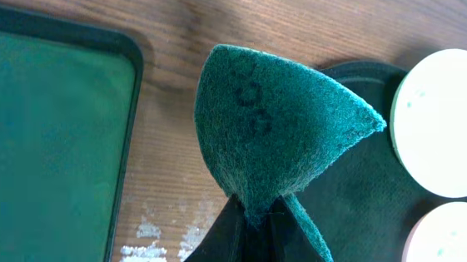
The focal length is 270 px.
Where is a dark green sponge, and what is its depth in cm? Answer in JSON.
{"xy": [280, 119], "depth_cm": 8.1}
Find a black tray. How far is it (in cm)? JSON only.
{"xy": [365, 202], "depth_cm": 31.5}
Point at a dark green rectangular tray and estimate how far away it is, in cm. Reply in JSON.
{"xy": [66, 63], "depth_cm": 22.6}
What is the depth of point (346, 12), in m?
0.368
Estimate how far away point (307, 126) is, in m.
0.081
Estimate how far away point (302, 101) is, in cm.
8.1
